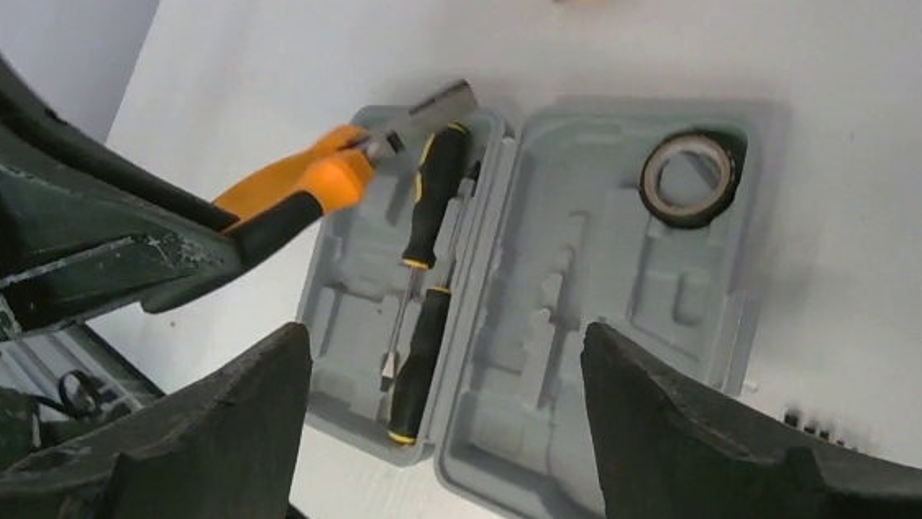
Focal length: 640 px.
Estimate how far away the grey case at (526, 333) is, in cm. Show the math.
Physical size ≈ 20.1 cm
Endpoints: (521, 518), (533, 116)
Size in pixels = √((533 - 521)² + (518 - 116)²) = 402 px
Depth = focal length × physical size / size in pixels = 640 × 20.1 / 402 = 32.0 cm
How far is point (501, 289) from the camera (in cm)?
34.0
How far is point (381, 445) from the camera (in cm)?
34.6
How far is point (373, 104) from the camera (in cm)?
44.1
